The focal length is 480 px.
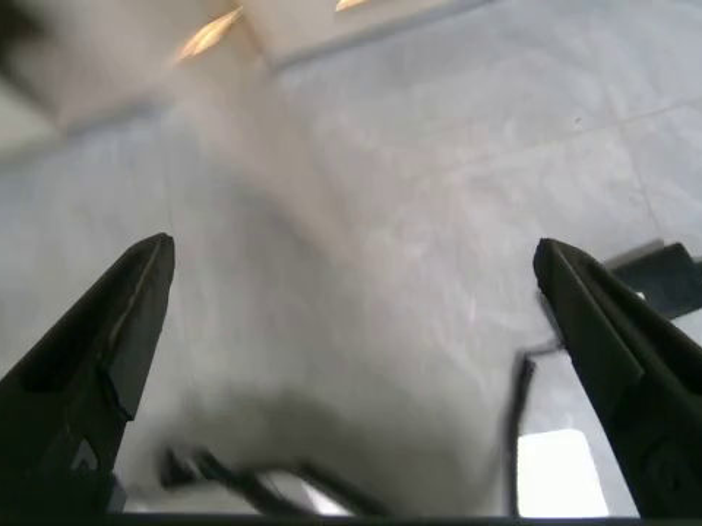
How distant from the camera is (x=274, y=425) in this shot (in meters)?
0.768

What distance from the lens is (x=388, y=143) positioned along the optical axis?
2.696ft

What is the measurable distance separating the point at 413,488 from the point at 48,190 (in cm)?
88.9

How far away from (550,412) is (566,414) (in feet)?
0.072

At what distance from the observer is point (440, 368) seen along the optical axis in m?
0.746

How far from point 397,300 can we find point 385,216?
14.0cm

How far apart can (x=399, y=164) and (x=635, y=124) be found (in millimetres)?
367

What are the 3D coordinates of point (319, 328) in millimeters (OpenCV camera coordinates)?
(-51, 106, 782)

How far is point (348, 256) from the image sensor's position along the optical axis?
2.602ft

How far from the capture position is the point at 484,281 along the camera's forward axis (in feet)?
2.478

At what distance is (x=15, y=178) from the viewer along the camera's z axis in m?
0.960

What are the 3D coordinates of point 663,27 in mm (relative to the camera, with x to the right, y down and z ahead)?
(501, -380, 792)

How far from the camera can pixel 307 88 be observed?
2.822 ft

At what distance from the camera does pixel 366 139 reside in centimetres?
82.8

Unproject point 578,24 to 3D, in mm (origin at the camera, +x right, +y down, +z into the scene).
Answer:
(378, -399, 813)

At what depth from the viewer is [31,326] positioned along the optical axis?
89.3 centimetres

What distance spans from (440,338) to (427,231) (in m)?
0.172

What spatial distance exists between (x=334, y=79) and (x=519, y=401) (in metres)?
0.617
